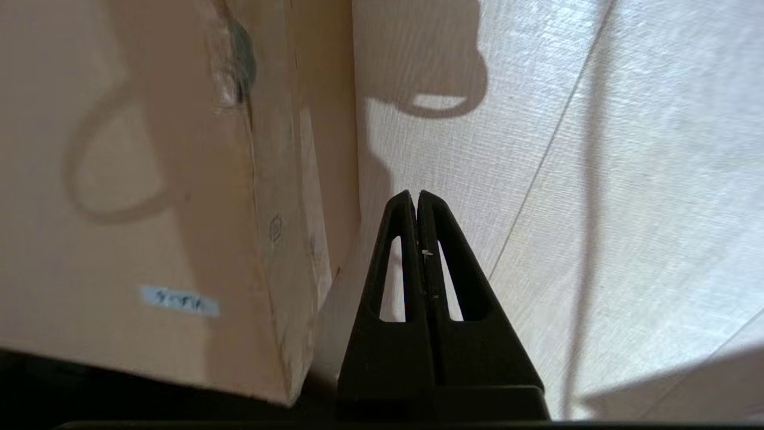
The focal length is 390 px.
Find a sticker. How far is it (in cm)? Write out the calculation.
Location: (160, 296)
Edges: (142, 293), (218, 307)
Size in the image = √((218 − 142)² + (307 − 293)²) = 77 px
Real size ≈ 3.7 cm
Distance = focal length × real size ÷ size in the image = 390 × 3.7 ÷ 77 = 18.7 cm
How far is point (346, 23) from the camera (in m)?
0.218
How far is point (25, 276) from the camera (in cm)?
18.7
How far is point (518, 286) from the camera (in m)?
0.318
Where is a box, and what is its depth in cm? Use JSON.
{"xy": [179, 171], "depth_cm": 13.4}
